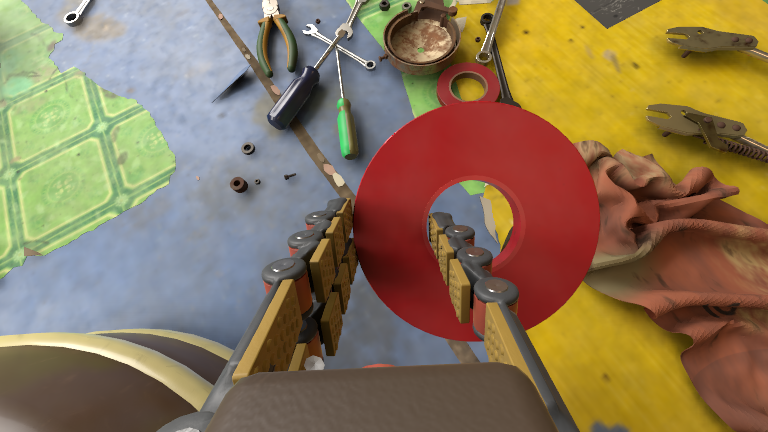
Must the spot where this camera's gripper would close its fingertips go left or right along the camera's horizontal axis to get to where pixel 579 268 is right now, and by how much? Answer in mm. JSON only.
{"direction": "right", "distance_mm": 109}

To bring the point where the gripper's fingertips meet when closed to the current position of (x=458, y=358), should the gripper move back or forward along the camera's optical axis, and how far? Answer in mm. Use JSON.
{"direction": "forward", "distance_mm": 158}

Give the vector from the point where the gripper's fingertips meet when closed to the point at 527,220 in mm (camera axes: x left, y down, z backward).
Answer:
(-78, -13, -6)

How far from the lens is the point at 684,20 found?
44.4 cm

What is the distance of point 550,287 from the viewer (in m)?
0.178

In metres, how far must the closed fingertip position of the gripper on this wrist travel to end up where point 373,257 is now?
0.021

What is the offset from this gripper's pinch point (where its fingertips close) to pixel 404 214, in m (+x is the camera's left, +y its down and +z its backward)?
(-0.008, -0.016, -0.011)

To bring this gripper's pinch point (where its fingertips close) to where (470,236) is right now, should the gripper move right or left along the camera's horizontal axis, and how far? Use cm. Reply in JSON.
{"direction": "right", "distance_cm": 3.8}

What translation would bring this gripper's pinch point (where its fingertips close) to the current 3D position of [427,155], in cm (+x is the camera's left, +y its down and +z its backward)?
(-2.1, -5.0, -0.6)

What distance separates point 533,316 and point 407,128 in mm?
133

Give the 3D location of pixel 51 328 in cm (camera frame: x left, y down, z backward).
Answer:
(40.0, 13.5, -36.5)

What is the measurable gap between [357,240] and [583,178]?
0.133m

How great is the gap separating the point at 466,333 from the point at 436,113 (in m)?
0.131

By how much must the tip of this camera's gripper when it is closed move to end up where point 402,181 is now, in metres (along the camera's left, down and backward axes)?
(-0.006, -0.035, -0.009)

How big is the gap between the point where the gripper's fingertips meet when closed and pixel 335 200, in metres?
0.040

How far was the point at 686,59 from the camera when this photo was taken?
423 mm

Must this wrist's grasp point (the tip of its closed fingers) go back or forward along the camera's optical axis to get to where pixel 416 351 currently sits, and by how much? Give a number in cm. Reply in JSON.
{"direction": "forward", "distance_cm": 16.2}

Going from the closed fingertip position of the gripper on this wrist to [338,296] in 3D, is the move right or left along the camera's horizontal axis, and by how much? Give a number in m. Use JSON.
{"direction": "left", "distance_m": 0.025}

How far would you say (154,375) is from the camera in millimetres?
225

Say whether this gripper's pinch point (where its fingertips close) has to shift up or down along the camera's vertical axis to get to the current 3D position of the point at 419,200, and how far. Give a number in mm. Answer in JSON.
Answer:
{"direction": "up", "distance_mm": 24}
